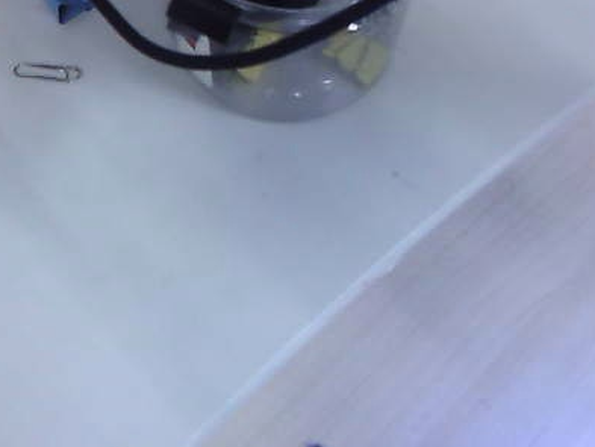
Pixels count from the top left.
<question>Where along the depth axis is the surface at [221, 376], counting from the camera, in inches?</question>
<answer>9.6</answer>
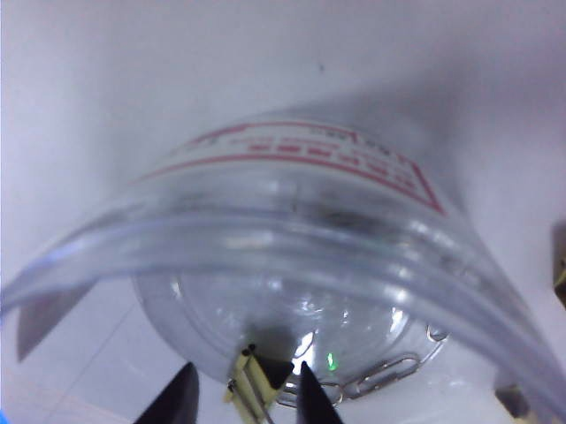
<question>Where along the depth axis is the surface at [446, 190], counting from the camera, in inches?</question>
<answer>4.1</answer>
